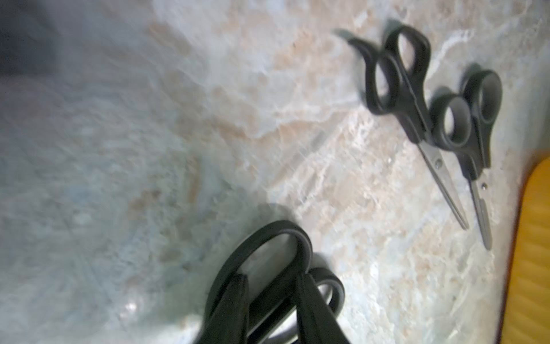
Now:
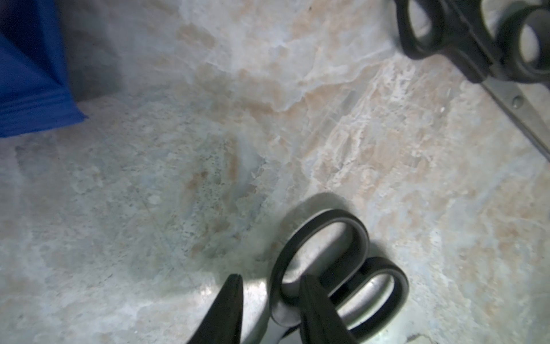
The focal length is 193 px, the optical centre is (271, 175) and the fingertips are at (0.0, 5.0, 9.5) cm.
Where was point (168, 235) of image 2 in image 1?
[95, 264]
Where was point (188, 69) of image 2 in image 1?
[153, 71]
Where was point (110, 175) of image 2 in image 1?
[17, 182]
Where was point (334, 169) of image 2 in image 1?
[298, 202]
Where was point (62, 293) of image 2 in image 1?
out of view
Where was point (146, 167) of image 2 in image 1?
[77, 177]
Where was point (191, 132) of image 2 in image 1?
[146, 142]
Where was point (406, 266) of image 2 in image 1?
[349, 296]
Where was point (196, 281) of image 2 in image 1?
[127, 321]
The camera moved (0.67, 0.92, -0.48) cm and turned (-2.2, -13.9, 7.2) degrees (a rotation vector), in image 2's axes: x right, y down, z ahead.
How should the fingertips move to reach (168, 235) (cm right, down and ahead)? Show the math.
Match in image 1: (95, 264)
Lens distortion: small
With the camera's turn undone = (95, 264) rotated by (2.2, 13.9, -7.2) degrees = (178, 257)
Parallax in y = 257 - 235 = 22 px
Pixels from centre = 257 - 175 = 82 px
Depth = (focal length * move down - pixels from centre * move ahead) / parallax = (193 * 0.92 - 82 * (-0.48)) / 22 = (177.56 - (-39.36)) / 22 = 216.92 / 22 = 9.9 cm
Right of the camera: about -5.3 cm
Down from the camera: about 2.9 cm
Offset = (right, down, depth) - fingertips = (-5.3, 2.9, 9.9) - (0.0, 5.0, 9.5) = (-5.3, -2.1, 0.4) cm
Would closing now pinch that exact spot? no
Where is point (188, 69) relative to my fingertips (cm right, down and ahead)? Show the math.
Match in image 1: (153, 71)
Lens distortion: small
With the camera's turn undone = (153, 71) rotated by (2.2, 13.9, -7.2) degrees = (198, 85)
Parallax in y = 85 - 69 = 16 px
Pixels from centre = 85 - 175 = -90 px
Depth = (focal length * move down - pixels from centre * move ahead) / parallax = (193 * 0.92 - (-90) * (-0.48)) / 16 = (177.56 - 43.2) / 16 = 134.36 / 16 = 8.4 cm
Right of the camera: about -3.6 cm
Down from the camera: about -4.4 cm
Offset = (right, down, depth) - fingertips = (-3.6, -4.4, 8.4) - (0.0, 5.0, 9.5) = (-3.6, -9.4, -1.1) cm
Would closing now pinch that exact spot? no
